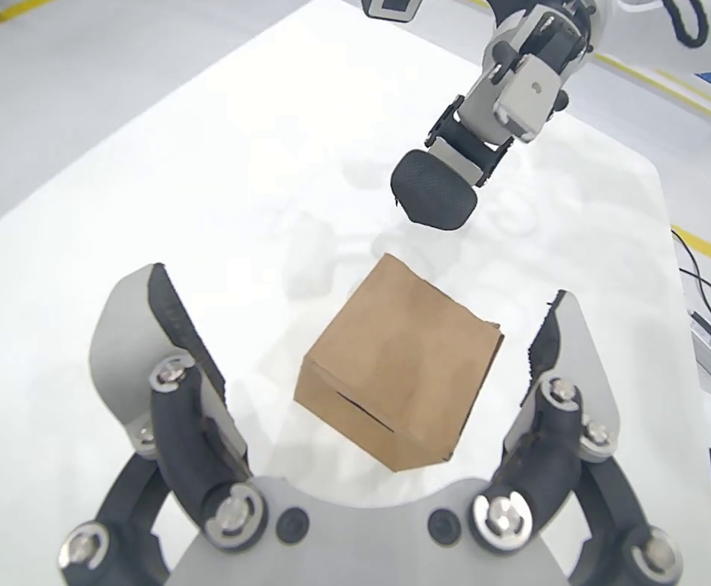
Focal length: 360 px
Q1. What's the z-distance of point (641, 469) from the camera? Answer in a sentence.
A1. Point (641, 469) sits about 26.3 cm away.

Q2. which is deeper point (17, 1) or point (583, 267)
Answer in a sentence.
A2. Point (17, 1) is deeper.

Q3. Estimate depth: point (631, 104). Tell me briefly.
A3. Around 197.4 cm.

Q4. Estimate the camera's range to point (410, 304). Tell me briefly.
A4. Roughly 19.2 cm from the viewpoint.

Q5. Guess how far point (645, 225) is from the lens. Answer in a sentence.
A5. It's roughly 42.9 cm from the lens.

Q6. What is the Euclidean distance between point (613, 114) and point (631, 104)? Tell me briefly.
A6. Just about 29.3 cm.

